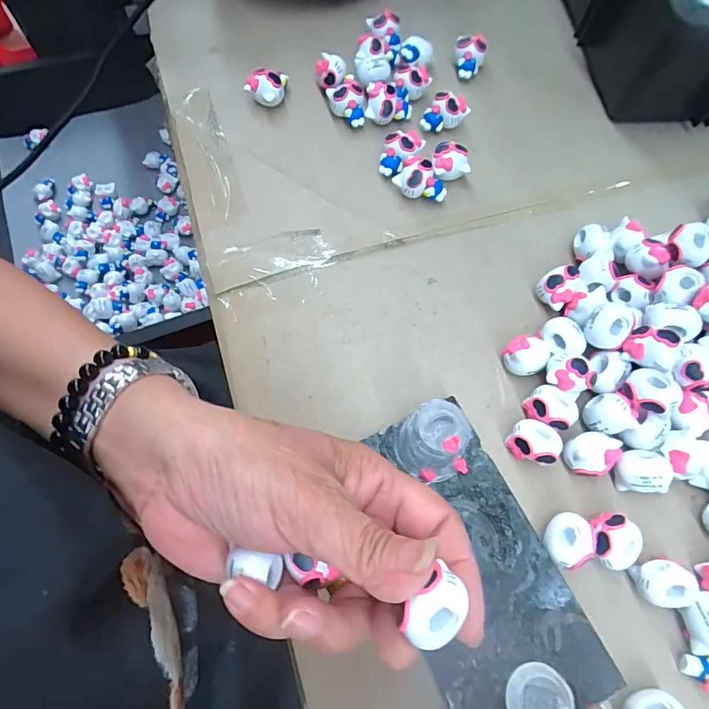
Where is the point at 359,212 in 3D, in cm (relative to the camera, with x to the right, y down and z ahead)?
(0.3, -9.6, 30.7)

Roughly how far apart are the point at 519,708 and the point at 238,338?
233 millimetres

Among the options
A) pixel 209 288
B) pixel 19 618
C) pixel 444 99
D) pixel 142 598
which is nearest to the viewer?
pixel 19 618

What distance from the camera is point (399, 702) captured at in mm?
214

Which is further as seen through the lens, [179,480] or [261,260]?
[261,260]

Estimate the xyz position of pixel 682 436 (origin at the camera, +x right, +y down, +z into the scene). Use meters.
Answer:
(0.179, 0.045, 0.248)

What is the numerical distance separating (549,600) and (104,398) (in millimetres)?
223

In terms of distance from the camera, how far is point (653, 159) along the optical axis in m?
0.345

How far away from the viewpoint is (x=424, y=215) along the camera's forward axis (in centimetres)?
30.9

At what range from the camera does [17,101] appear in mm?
590

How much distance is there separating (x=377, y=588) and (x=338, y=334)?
0.154 metres

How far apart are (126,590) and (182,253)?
1.528 feet

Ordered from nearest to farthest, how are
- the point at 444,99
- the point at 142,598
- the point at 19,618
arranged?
the point at 19,618
the point at 142,598
the point at 444,99

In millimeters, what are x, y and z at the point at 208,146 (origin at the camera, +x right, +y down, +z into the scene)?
(-106, -151, 329)

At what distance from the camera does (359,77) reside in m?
0.348

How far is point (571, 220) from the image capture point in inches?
12.25

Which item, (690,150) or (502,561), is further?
(690,150)

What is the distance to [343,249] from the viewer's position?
0.297 metres

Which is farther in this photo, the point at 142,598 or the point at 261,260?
the point at 261,260

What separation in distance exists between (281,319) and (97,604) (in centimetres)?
17.2

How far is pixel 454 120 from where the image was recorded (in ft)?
1.106

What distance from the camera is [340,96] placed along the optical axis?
0.328 metres

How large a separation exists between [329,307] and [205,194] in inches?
4.81
